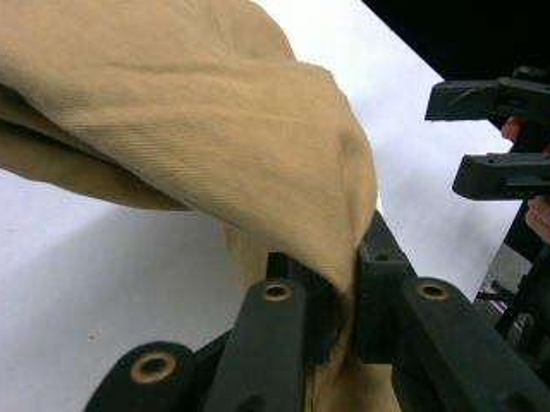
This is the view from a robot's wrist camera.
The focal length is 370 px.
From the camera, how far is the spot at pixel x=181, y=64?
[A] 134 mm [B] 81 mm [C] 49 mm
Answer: B
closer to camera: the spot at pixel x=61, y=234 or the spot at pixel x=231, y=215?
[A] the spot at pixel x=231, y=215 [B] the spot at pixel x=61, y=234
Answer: A
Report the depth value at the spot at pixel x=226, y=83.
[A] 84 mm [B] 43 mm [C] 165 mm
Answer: A
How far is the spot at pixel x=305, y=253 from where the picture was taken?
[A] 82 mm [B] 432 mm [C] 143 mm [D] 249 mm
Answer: A
